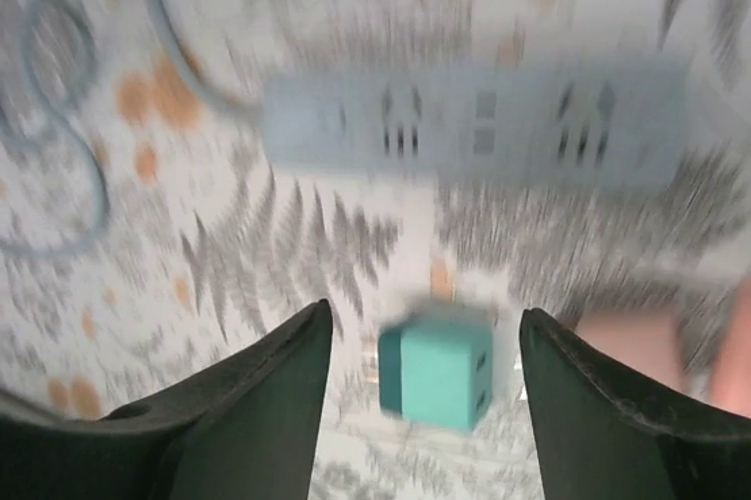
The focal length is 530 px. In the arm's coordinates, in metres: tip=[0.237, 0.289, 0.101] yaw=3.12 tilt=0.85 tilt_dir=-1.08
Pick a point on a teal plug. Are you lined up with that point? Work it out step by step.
Teal plug: pixel (426, 320)
Where the gripper would land, going straight down: (528, 268)
Gap right in the picture ≈ -0.048 m
Gap up in the picture ≈ -0.029 m
Picture right, in the arm's axes = (cos(yaw), sin(yaw)) = (cos(3.12), sin(3.12)) = (-1.000, 0.022)
Picture up, in the arm's axes = (-sin(yaw), cos(yaw)) = (-0.022, -1.000)
Move = gap right × picture right + gap up × picture up = -0.048 × (-1.000, 0.022) + (-0.029) × (-0.022, -1.000) = (0.049, 0.028) m
New position = tip + move = (0.237, 0.289) + (0.049, 0.028) = (0.286, 0.317) m
Length of the move = √(0.049² + 0.028²) = 0.056 m
Lined up (within 0.02 m)? 0.056 ≥ 0.02, so no
